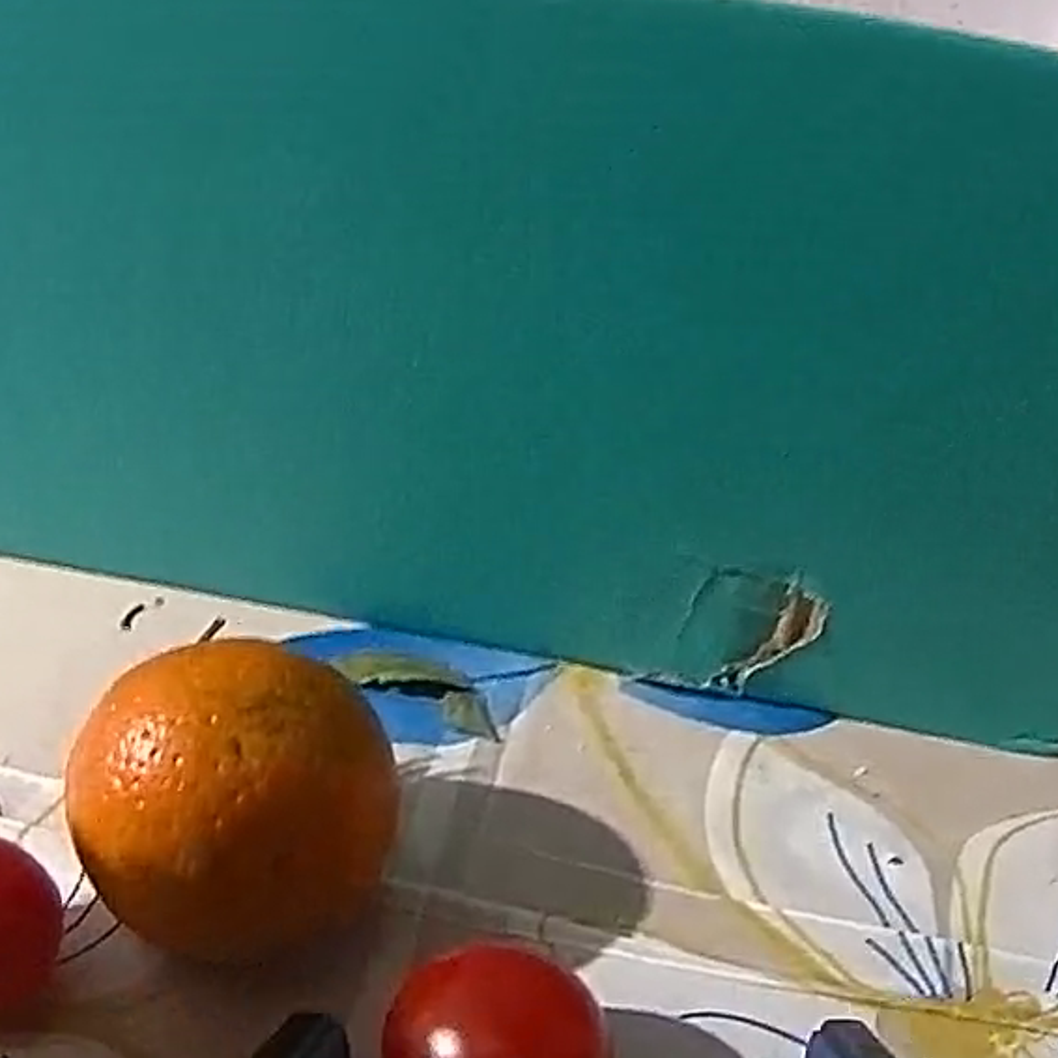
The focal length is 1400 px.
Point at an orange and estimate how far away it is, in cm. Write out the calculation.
Location: (234, 778)
Edges: (80, 855), (387, 743)
Span in pixels = √((387 - 80)² + (855 - 743)²) = 327 px
Physical span ≈ 4.0 cm
Depth = focal length × physical span / span in pixels = 1400 × 4.0 / 327 = 17.1 cm
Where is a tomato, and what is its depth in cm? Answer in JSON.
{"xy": [494, 1030], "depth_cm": 15.1}
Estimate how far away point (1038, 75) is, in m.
0.143
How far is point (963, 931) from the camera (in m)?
0.189
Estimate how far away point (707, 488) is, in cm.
19.5
